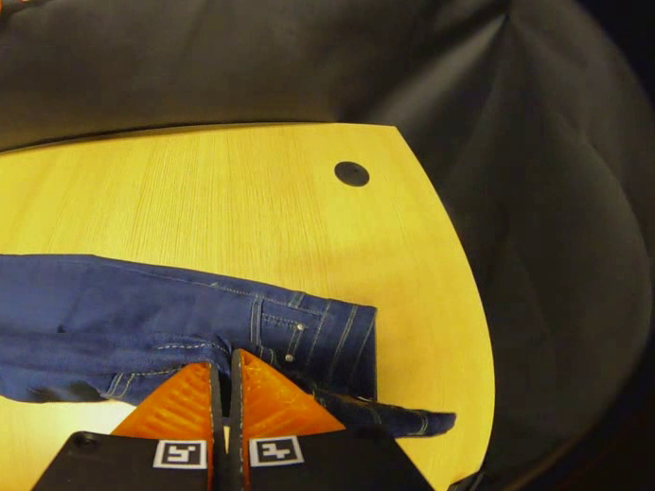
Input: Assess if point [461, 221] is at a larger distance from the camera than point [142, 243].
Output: yes
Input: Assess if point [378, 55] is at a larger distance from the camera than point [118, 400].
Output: yes
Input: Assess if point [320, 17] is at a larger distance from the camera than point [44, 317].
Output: yes
